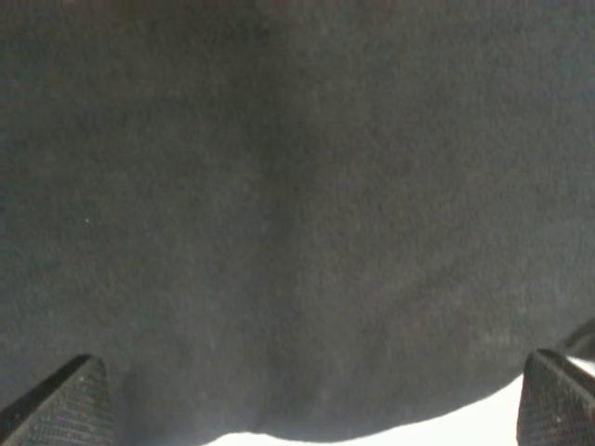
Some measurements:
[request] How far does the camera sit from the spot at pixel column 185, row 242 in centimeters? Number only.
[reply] 13.7
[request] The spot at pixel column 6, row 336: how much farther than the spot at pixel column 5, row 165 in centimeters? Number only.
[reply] 2.2
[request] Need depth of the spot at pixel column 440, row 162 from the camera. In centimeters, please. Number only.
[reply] 13.1
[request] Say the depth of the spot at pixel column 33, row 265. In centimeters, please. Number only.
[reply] 13.7
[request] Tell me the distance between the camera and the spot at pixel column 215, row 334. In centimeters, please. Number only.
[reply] 15.1
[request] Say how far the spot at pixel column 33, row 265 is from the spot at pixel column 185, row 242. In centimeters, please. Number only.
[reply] 3.7
